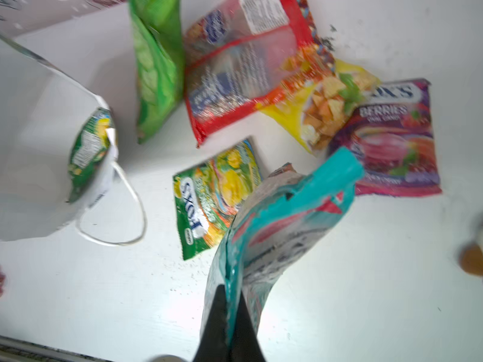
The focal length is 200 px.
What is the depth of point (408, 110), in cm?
25.9
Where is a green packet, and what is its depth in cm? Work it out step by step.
Pixel: (212, 187)
Edges: (177, 219), (260, 177)
Apparent size = sqrt((260 - 177)^2 + (219 - 177)^2) = 93 px
Physical size ≈ 14.4 cm
Distance = focal length * physical size / apparent size = 200 * 14.4 / 93 = 31.0 cm
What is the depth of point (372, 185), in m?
0.264
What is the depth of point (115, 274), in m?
0.364
